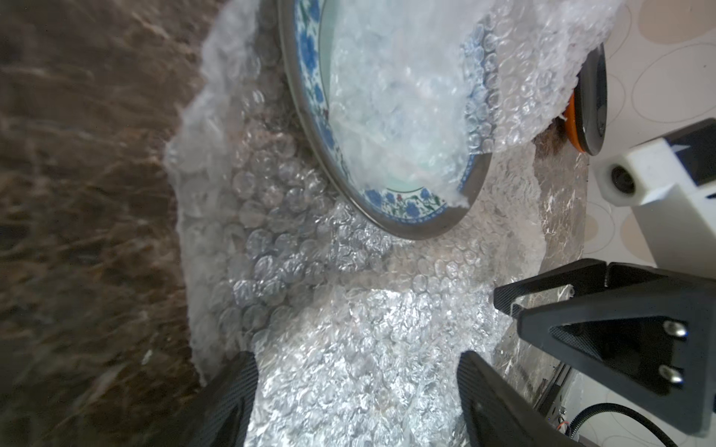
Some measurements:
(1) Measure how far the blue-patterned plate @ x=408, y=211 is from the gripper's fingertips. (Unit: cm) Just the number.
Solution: 7.4
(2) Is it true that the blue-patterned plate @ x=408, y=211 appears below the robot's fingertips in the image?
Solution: no
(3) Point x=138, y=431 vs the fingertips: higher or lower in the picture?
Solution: lower
